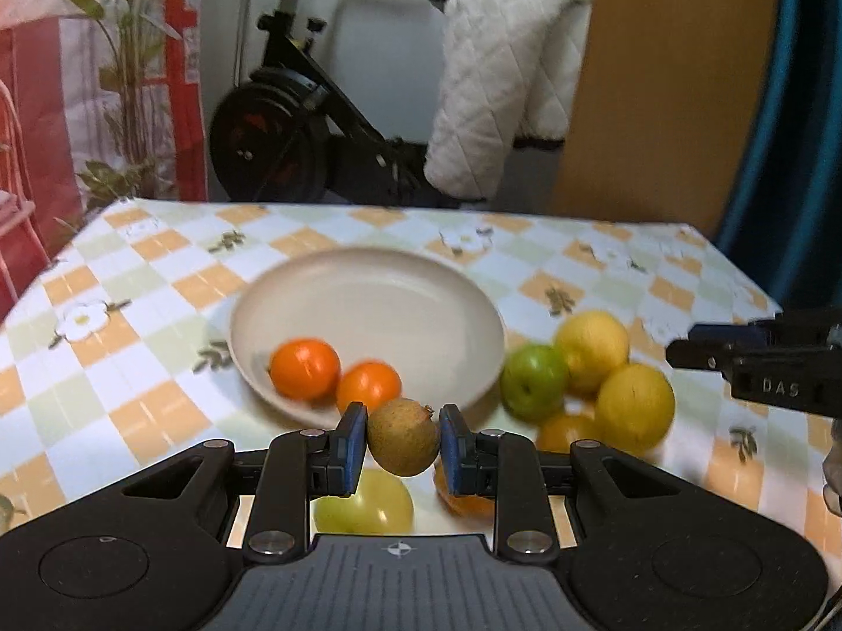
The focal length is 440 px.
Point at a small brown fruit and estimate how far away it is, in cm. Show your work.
Location: (402, 435)
Endpoints: (402, 398), (402, 476)
Span in pixels = 476 − 398 = 78 px
Real span ≈ 2.7 cm
Distance from the camera = focal length × real span / span in pixels = 440 × 2.7 / 78 = 15.2 cm
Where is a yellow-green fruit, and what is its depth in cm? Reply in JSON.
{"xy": [636, 404], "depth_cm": 23.0}
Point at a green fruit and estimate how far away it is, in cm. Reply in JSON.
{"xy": [535, 369], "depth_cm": 26.3}
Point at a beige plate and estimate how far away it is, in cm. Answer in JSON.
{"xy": [408, 311], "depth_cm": 35.0}
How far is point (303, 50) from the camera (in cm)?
104.0
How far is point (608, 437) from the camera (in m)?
0.24
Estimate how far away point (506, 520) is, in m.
0.07
